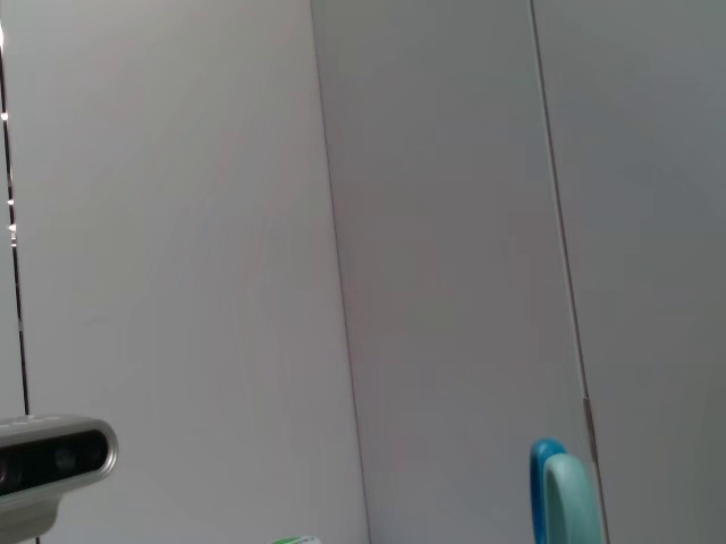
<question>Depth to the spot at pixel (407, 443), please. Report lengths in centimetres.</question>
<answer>76.9 cm</answer>
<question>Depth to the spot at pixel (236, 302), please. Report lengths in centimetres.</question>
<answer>81.4 cm</answer>
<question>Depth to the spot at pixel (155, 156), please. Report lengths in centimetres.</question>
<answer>77.9 cm</answer>
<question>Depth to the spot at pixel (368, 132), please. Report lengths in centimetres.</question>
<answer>79.6 cm</answer>
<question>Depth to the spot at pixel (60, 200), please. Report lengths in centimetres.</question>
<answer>72.7 cm</answer>
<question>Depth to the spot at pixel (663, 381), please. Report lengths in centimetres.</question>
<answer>46.7 cm</answer>
